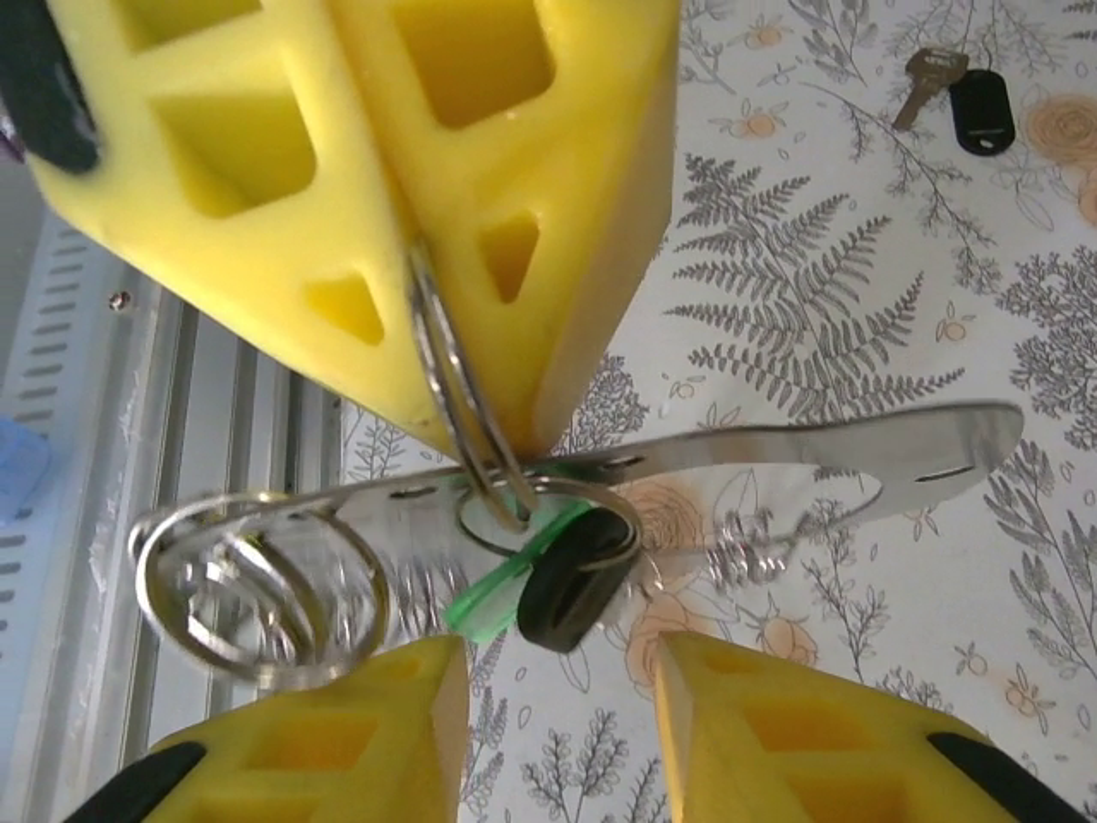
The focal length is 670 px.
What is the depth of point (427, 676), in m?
0.078
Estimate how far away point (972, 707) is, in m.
0.204
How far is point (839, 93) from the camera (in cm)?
30.5
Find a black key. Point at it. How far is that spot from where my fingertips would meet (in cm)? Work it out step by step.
Where the fingertips would meet: at (562, 666), depth ≈ 9.3 cm
Black key: at (981, 110), depth ≈ 28.8 cm
Forward = object depth − fingertip depth = 28.8 − 9.3 = 19.5 cm
Right of the fingertips ≈ 18.5 cm
Down from the fingertips ≈ -16.6 cm
Distance = √(forward² + right² + down²) = √(19.5² + 18.5² + (-16.6)²) = 31.6 cm
